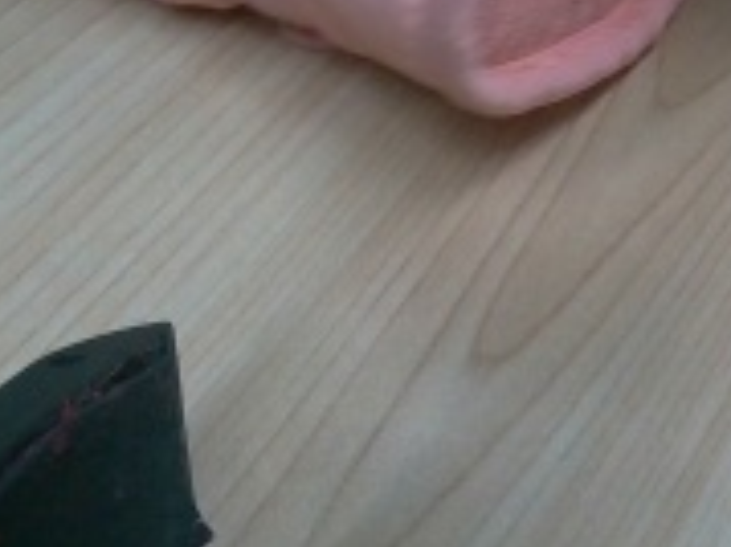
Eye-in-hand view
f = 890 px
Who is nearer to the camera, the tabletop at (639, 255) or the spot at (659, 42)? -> The closer one is the tabletop at (639, 255).
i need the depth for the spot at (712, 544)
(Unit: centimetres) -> That's 10.3 cm.
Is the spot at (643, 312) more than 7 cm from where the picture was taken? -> Yes.
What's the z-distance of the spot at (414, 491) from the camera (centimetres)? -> It's roughly 11.6 cm from the lens.
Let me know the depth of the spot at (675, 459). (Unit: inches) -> 4.4 in, roughly.
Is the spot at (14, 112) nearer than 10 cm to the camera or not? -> No.
